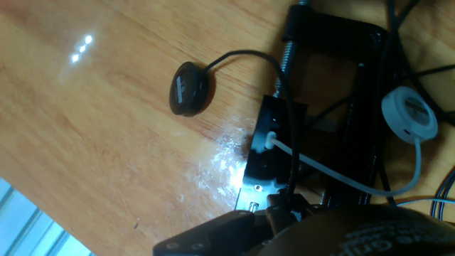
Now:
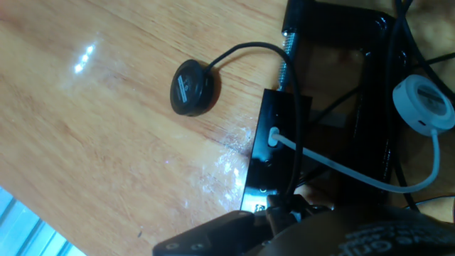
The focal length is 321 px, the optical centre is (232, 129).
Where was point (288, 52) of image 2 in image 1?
[286, 59]
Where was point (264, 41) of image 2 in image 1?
[263, 46]
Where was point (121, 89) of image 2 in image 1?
[123, 85]
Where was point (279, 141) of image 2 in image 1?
[275, 145]
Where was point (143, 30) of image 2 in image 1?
[147, 29]
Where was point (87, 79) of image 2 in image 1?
[89, 74]
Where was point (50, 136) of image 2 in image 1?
[51, 128]
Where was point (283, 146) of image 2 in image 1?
[278, 149]
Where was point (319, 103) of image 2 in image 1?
[313, 109]
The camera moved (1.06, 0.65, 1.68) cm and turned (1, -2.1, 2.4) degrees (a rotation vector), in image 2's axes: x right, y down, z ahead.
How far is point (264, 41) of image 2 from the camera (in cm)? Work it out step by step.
Same point in image 1: (263, 46)
Lens distortion: small
Corrected for the turn = (263, 46) rotated by (-1, 2.1, -2.4) degrees = (271, 50)
Shift in y = 50 - 41 = 9 px, too small to triangulate
Estimated depth ≈ 36.2 cm
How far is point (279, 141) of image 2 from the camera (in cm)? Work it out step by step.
Same point in image 1: (275, 145)
Lens distortion: small
Corrected for the turn = (275, 145) rotated by (-1, 2.1, -2.4) degrees = (288, 149)
Shift in x = 288 - 279 = 9 px, too small to triangulate
Estimated depth ≈ 27.2 cm
